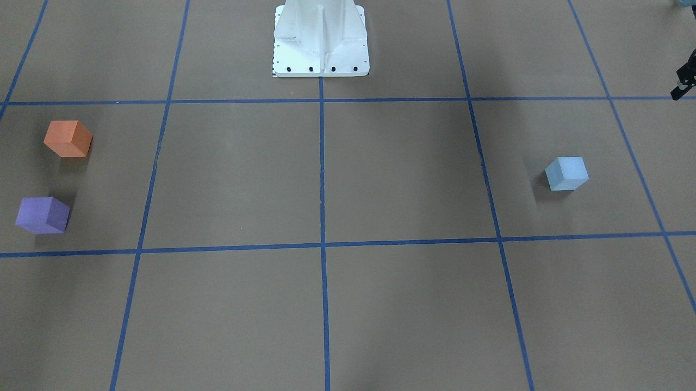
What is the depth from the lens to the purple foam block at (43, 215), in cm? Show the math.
Edges: (43, 197), (43, 233)
Physical size ≈ 7.8 cm
Size in the image = 233 - 197 = 36 px
Focal length ≈ 380 px
Distance = focal length × physical size / size in the image = 380 × 7.8 / 36 = 82.3 cm
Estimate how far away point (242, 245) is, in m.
0.822
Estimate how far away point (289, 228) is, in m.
0.844
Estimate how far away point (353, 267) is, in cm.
81.6
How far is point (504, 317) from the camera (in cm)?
78.5
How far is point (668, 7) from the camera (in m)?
1.205
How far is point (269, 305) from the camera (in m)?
0.775
